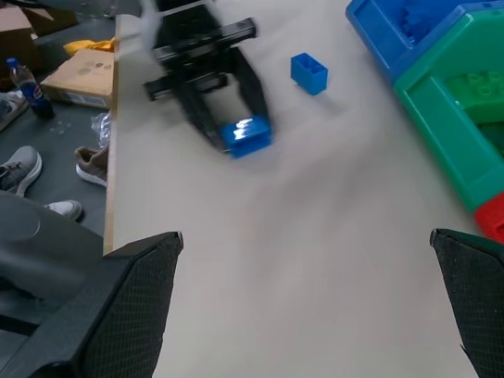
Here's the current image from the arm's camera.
Q: What's the distance to the blue block near (308,71) from the camera position?
A: 30.4cm
Q: How long is the blue block near (308,71) in reality?
A: 3.7cm
Q: How about the blue block near (308,71), does it exceed 5.8cm across? Write 1 for yes and 0 for no.
A: 0
